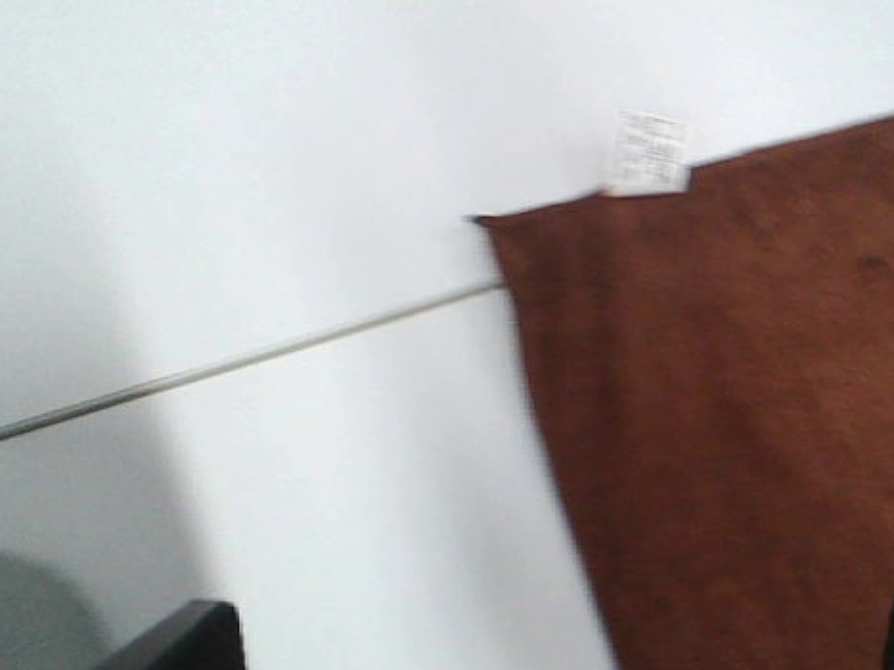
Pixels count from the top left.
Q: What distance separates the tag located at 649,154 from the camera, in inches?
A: 14.2 in
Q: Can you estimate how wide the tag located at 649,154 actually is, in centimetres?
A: 2.8 cm
